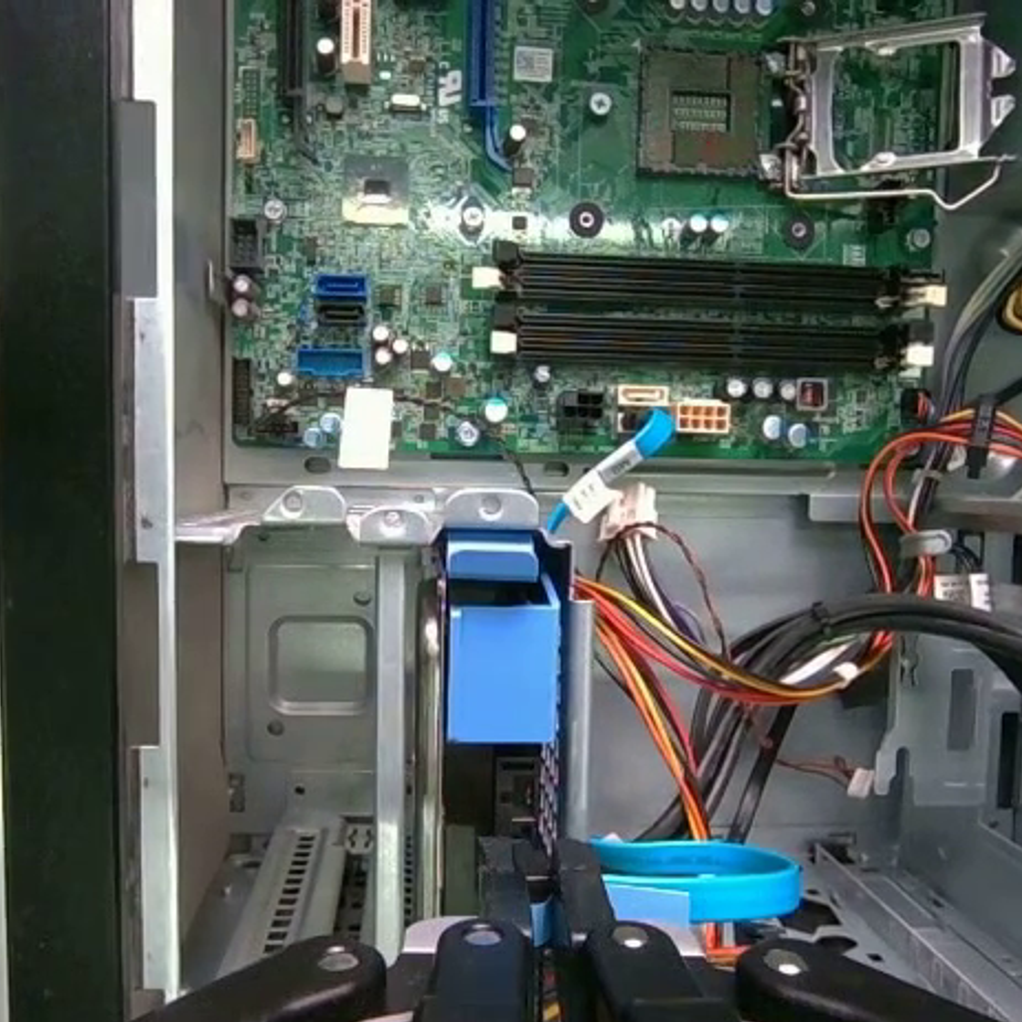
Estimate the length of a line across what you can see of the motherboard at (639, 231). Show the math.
True size: about 24.5 cm
Opposite edges: (230, 231), (932, 231)
Apparent size = 932 - 230 = 702 px
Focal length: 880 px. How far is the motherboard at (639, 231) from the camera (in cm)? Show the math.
Distance = focal length * true size / apparent size = 880 * 24.5 / 702 = 30.7 cm
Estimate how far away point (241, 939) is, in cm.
23.4
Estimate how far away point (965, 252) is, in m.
0.322
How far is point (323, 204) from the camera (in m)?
0.295
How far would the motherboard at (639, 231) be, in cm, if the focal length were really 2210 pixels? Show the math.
Distance = focal length * true size / apparent size = 2210 * 24.5 / 702 = 77.1 cm
